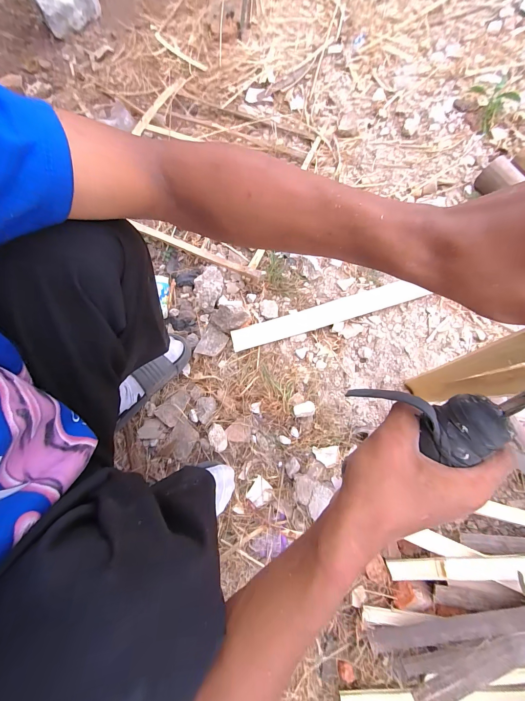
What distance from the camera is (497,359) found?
26.4cm

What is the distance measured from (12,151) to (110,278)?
97 mm

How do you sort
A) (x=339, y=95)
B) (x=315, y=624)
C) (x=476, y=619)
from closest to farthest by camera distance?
(x=315, y=624), (x=476, y=619), (x=339, y=95)

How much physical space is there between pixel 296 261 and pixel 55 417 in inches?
21.66

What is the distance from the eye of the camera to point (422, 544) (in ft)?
1.565

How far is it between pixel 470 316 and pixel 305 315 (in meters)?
0.368

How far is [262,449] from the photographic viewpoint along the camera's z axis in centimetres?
55.6

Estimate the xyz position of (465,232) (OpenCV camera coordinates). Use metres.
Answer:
(0.100, -0.058, 0.140)

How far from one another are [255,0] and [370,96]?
1.940 feet

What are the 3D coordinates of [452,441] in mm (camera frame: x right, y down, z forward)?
(126, 60, 188)

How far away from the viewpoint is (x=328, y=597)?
18.0 cm

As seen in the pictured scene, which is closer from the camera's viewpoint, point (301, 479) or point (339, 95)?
point (301, 479)

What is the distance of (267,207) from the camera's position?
0.201 metres

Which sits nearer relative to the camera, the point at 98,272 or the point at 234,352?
the point at 98,272

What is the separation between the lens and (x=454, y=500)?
0.181m

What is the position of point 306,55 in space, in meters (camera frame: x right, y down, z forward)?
(0.139, -0.926, 0.895)

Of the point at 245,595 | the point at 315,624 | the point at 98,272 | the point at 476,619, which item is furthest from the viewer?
the point at 476,619

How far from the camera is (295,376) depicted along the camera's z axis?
1.948ft

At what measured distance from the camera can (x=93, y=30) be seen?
1049mm

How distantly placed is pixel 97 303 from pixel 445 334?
663mm

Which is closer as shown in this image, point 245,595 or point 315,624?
point 315,624

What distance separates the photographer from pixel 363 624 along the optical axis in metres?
0.455

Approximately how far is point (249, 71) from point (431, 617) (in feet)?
4.485
